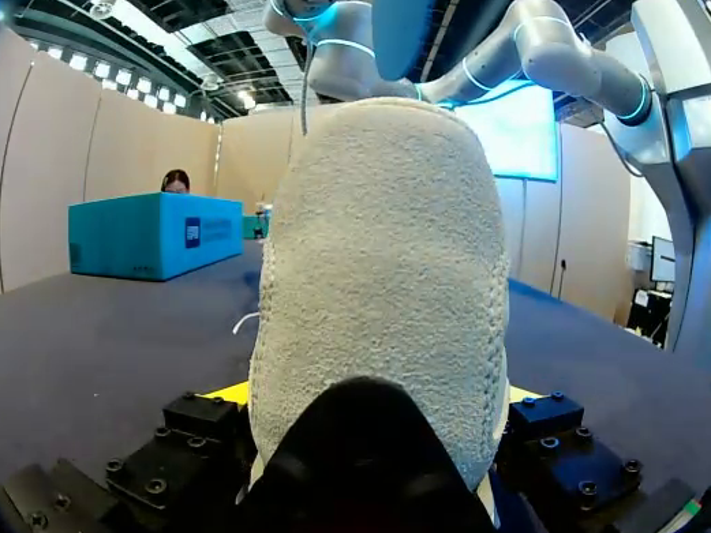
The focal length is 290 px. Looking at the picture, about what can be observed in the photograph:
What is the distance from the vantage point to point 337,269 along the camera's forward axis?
75 mm

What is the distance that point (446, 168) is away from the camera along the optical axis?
7.8 centimetres

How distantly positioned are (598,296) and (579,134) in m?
1.497

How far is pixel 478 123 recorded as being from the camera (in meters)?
1.481

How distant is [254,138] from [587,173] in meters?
3.092

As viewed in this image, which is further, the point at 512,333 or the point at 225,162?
the point at 225,162

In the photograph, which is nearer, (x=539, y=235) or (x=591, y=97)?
(x=591, y=97)

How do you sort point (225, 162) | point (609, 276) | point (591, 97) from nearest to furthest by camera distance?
1. point (591, 97)
2. point (609, 276)
3. point (225, 162)

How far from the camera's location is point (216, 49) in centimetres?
363.2

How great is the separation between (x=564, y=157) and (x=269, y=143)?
265.1 cm

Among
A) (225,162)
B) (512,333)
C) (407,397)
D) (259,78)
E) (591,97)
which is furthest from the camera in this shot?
(259,78)

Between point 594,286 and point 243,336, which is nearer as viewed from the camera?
point 243,336

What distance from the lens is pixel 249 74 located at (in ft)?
14.852

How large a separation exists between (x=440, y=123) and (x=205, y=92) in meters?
6.481

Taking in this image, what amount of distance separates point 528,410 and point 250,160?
286.9 cm

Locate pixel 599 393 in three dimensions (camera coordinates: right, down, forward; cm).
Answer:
(16.8, 8.8, 13.1)

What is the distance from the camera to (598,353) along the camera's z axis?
190 millimetres

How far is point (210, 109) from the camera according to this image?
4.972 metres

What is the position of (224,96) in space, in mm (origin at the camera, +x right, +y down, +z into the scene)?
(-2839, -3602, 4897)

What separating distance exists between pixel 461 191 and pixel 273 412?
8.3 cm

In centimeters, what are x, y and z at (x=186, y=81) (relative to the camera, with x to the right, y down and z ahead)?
(-343.7, -367.0, 412.2)

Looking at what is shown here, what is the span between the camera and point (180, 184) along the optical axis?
159.0 centimetres

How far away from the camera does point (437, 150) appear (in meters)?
0.079
